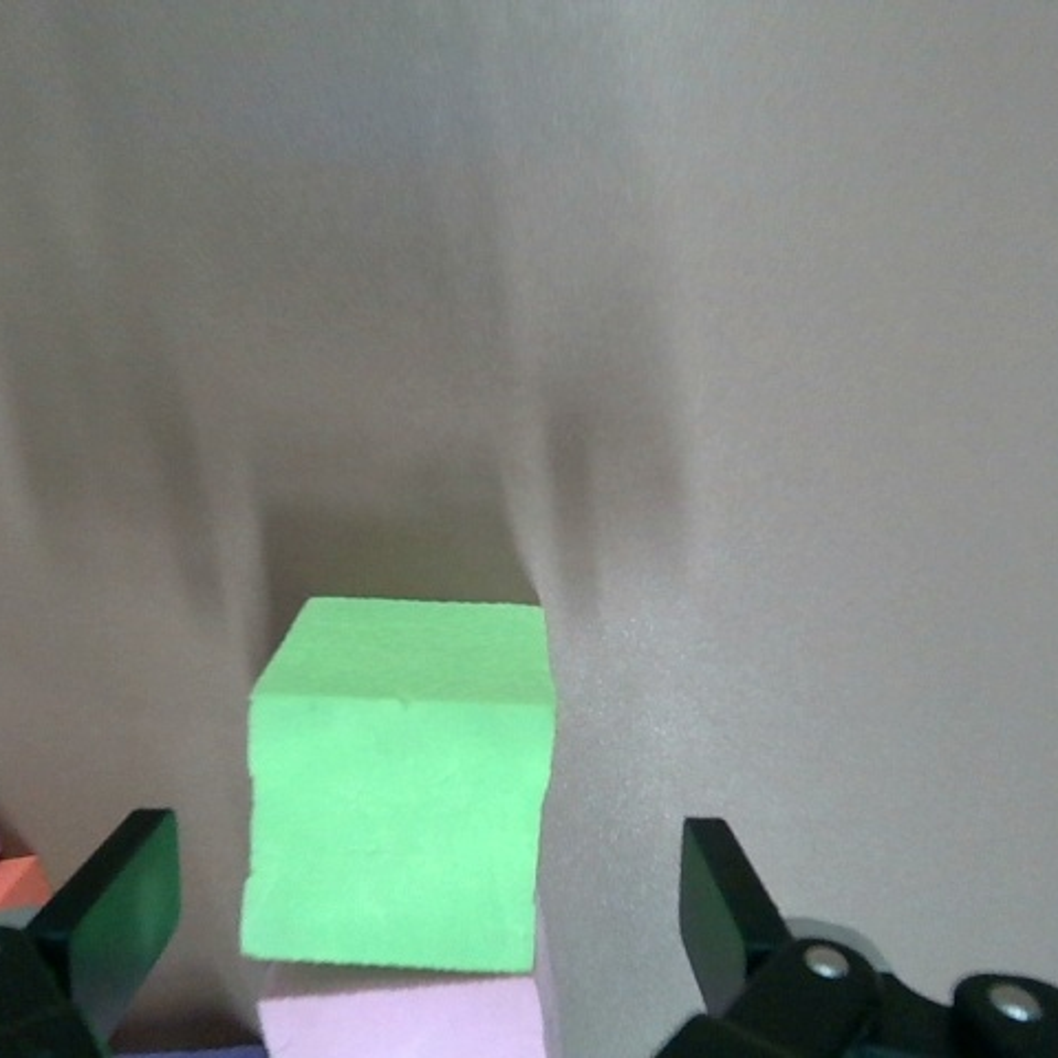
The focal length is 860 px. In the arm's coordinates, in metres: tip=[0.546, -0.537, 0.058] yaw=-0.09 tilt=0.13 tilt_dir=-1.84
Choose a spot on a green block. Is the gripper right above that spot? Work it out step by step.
Green block: at (402, 781)
Spot straight below the gripper: (431, 861)
Gap right in the image ≈ -0.004 m
Gap up in the image ≈ 0.021 m
Image right, in the arm's axes = (cos(yaw), sin(yaw)) = (cos(-0.09), sin(-0.09)) = (0.996, -0.090)
Image up, in the arm's axes = (-sin(yaw), cos(yaw)) = (0.090, 0.996)
Move = gap right · image right + gap up · image up = -0.004 · (0.996, -0.090) + 0.021 · (0.090, 0.996) = (-0.002, 0.021) m
Target = tip + move = (0.546, -0.537) + (-0.002, 0.021) = (0.544, -0.516) m
Distance to move = √((-0.002)² + 0.021²) = 0.021 m
Lined up (within 0.02 m)? 0.021 ≥ 0.02, so no
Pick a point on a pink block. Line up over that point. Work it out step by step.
Pink block: at (402, 1019)
Spot straight below the gripper: (431, 861)
Gap right in the image ≈ -0.007 m
Gap up in the image ≈ -0.035 m
Image right, in the arm's axes = (cos(yaw), sin(yaw)) = (cos(-0.09), sin(-0.09)) = (0.996, -0.090)
Image up, in the arm's axes = (-sin(yaw), cos(yaw)) = (0.090, 0.996)
Move = gap right · image right + gap up · image up = -0.007 · (0.996, -0.090) + (-0.035) · (0.090, 0.996) = (-0.010, -0.034) m
Target = tip + move = (0.546, -0.537) + (-0.010, -0.034) = (0.536, -0.571) m
Distance to move = √((-0.010)² + (-0.034)²) = 0.035 m
Lined up before moving (within 0.02 m)? 0.035 ≥ 0.02, so no
